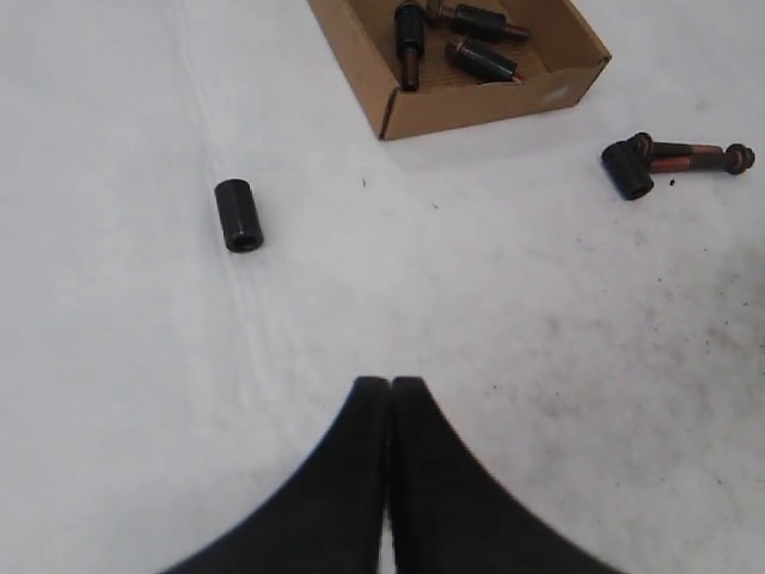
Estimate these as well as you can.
- the lone sleeve span: 0.036 metres
- breadth of the lone sleeve: 0.017 metres
- the lone sleeve depth: 0.283 metres
